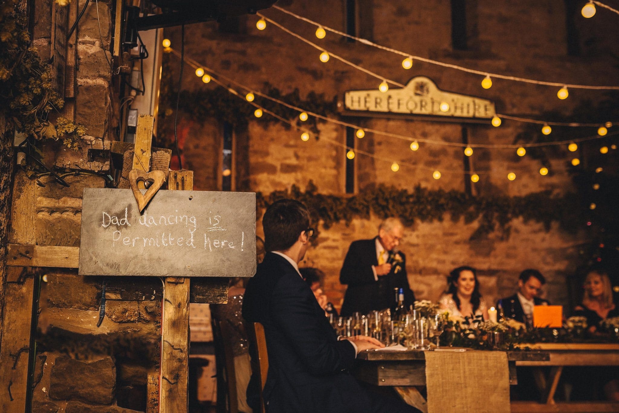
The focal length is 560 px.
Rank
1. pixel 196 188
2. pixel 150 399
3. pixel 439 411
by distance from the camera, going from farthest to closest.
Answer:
pixel 196 188, pixel 439 411, pixel 150 399

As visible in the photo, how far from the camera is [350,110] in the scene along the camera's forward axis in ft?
22.8

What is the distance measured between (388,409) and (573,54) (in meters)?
7.05

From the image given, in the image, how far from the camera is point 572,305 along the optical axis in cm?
707

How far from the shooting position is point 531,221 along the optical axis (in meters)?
7.18

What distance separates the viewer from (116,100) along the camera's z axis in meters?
3.02

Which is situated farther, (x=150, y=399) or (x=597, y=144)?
(x=597, y=144)

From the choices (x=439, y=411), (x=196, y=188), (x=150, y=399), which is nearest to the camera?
(x=150, y=399)

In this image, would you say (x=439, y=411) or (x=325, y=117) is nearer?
(x=439, y=411)

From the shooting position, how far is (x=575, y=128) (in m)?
7.30

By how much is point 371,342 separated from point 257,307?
28.9 inches

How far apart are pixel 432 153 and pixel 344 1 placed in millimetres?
2310

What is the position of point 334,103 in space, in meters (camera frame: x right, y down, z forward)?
(0.31, -1.28, 6.96)

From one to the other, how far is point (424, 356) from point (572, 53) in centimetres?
659

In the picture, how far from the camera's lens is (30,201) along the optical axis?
2289 mm

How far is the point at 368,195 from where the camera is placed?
6820 mm

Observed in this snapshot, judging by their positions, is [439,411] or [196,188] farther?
[196,188]

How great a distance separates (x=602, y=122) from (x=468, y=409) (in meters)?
5.75

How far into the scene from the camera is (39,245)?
2254mm

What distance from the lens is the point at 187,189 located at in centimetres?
221

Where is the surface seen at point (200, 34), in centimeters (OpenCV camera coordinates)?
(-131, -207, 674)

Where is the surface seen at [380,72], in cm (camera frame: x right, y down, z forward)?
(92, -173, 719)

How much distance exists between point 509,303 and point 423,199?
6.72ft
